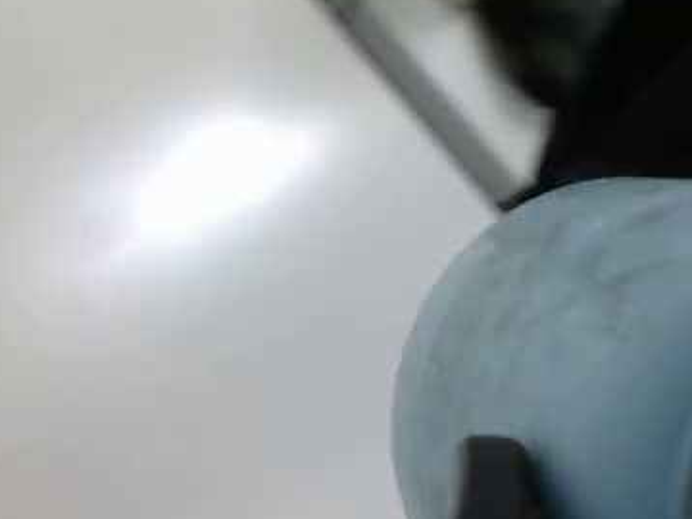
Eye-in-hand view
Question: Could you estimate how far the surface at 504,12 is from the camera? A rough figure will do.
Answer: 102 centimetres

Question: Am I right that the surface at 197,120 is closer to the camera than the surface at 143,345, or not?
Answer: no

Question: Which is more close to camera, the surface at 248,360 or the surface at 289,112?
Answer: the surface at 248,360

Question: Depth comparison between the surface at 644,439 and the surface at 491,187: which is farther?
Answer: the surface at 491,187

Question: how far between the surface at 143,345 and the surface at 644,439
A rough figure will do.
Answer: 52 centimetres

